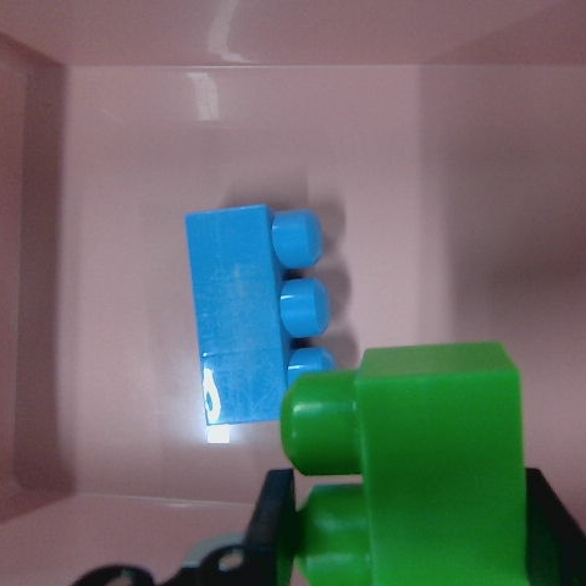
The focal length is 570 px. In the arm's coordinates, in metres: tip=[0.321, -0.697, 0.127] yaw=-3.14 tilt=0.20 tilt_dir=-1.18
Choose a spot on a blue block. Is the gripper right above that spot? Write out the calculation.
Blue block: pixel (253, 310)
Where the gripper would land: (401, 497)
Offset right in the picture ≈ -0.064 m
Offset up in the picture ≈ 0.057 m
Picture right, in the arm's axes = (cos(yaw), sin(yaw)) = (cos(-3.14), sin(-3.14)) = (-1.000, -0.002)
Picture up, in the arm's axes = (-sin(yaw), cos(yaw)) = (0.002, -1.000)
Move = offset right × picture right + offset up × picture up = -0.064 × (-1.000, -0.002) + 0.057 × (0.002, -1.000) = (0.064, -0.057) m
Target = tip + move = (0.321, -0.697) + (0.064, -0.057) = (0.385, -0.754) m
Distance to move = √(0.064² + (-0.057)²) = 0.086 m
Lined up (within 0.02 m)? 0.086 ≥ 0.02, so no
